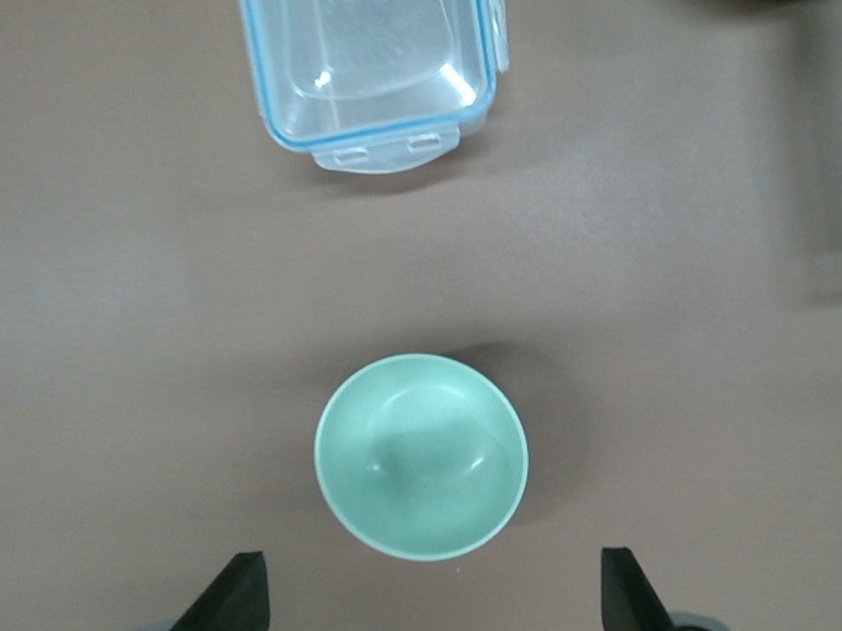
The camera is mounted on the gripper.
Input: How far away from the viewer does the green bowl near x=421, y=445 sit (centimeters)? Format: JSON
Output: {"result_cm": 40.3}
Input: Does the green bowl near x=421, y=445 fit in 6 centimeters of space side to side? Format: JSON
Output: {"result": false}
